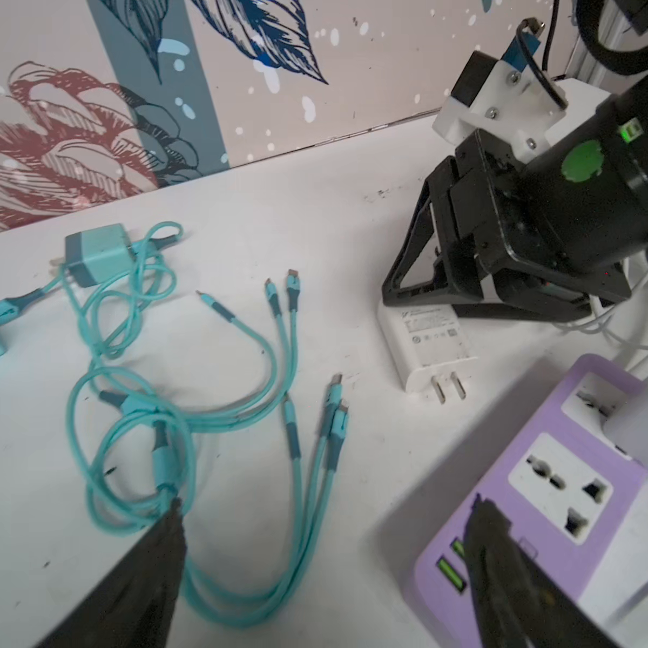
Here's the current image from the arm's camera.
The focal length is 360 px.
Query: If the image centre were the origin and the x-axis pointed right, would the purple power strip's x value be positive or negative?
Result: Positive.
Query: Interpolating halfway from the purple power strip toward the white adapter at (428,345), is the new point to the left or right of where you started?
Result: Left.
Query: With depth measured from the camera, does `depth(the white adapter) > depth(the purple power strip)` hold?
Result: Yes.
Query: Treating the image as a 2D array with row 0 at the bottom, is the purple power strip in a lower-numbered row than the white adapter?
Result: Yes.
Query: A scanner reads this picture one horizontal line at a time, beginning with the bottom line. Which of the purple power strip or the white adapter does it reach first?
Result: The purple power strip.
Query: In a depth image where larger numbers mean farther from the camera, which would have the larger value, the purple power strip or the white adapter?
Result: The white adapter.
